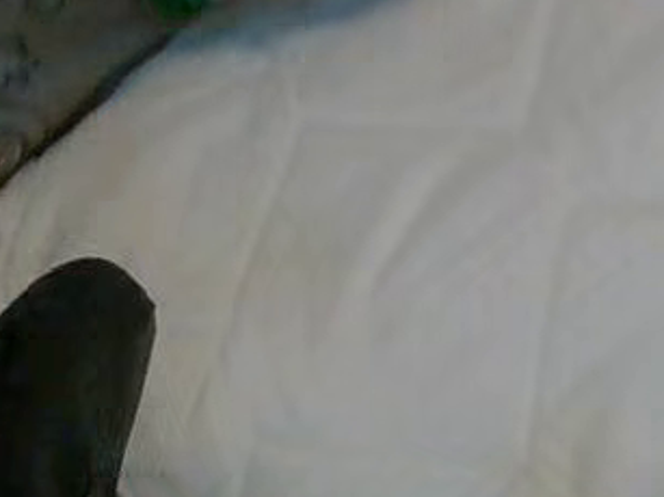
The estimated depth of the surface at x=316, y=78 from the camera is 34.1 cm.
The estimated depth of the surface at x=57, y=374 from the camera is 8.0 cm.
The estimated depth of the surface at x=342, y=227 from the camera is 30.1 cm.
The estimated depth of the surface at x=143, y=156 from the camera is 34.8 cm.
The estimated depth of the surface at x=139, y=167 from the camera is 34.6 cm.
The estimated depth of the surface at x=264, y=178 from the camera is 32.3 cm.
